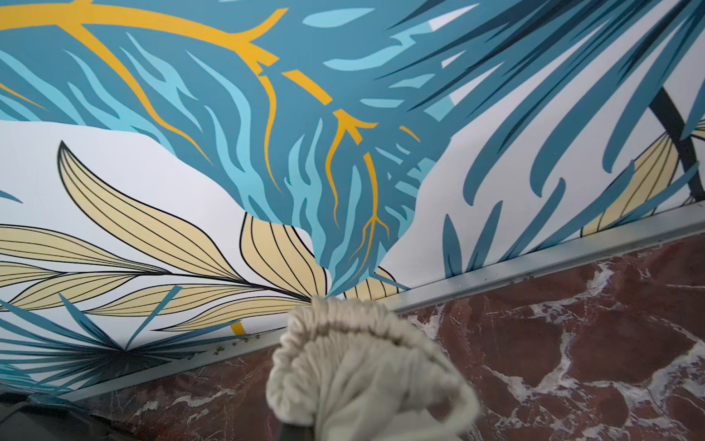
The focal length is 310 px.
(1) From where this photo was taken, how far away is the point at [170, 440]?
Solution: 41.3 centimetres
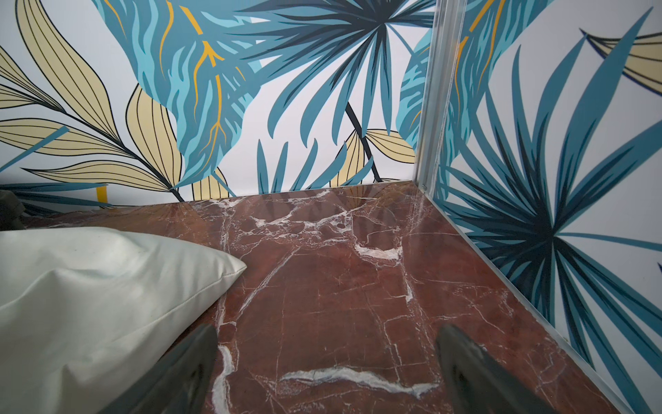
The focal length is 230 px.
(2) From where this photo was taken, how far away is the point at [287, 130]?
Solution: 46.8 centimetres
